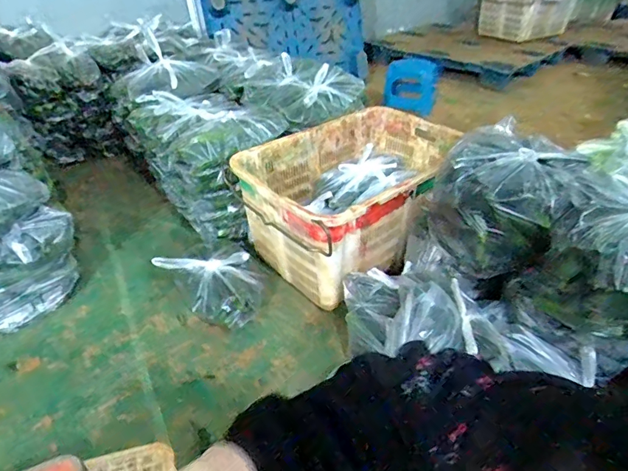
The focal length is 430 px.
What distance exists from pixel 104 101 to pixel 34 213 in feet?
2.892

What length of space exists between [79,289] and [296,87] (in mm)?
956

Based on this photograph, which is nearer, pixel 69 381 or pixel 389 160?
pixel 69 381

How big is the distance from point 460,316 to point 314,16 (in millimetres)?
2313

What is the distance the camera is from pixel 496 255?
1.039m

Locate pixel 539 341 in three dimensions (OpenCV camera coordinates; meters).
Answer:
(0.503, 0.235, 0.968)

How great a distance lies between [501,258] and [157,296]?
103.3 centimetres

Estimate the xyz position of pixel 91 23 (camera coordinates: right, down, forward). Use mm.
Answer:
(-1149, -1096, 2244)

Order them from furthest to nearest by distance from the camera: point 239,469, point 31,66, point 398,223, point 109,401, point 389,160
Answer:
point 31,66, point 389,160, point 398,223, point 109,401, point 239,469

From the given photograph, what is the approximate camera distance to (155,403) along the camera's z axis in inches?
41.15

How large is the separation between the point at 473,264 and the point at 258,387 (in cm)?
63.0

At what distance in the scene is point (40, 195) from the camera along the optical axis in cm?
123.1

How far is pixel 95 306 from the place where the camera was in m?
1.305

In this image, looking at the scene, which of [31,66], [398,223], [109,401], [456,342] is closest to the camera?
[456,342]

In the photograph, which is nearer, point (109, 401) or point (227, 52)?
point (109, 401)

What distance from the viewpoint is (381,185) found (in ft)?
4.924

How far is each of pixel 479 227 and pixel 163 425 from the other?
867 millimetres

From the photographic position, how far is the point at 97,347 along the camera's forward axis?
118.5cm

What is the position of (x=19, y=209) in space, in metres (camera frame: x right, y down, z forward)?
(-0.791, -0.071, 1.167)

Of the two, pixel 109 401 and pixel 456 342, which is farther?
pixel 109 401

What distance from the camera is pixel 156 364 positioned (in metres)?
1.146

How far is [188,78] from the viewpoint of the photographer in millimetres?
1701

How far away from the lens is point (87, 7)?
2230mm
